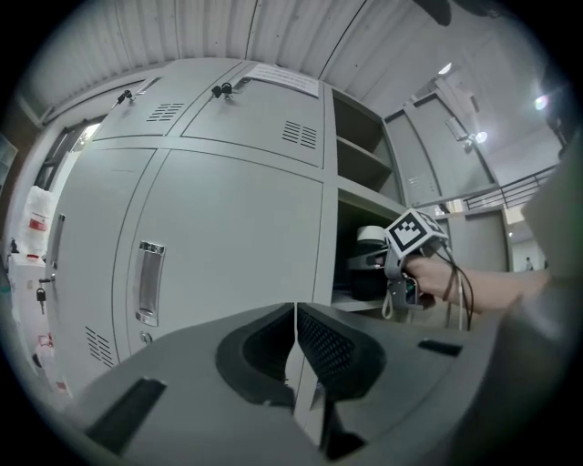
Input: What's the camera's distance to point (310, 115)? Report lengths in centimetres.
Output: 25.8
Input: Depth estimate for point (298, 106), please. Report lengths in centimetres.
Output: 25.4
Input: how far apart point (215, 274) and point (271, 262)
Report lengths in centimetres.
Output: 7.2
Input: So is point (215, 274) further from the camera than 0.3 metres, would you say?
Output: no
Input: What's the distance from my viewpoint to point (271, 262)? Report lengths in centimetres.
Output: 17.4
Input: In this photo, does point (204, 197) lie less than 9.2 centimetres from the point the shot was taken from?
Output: no
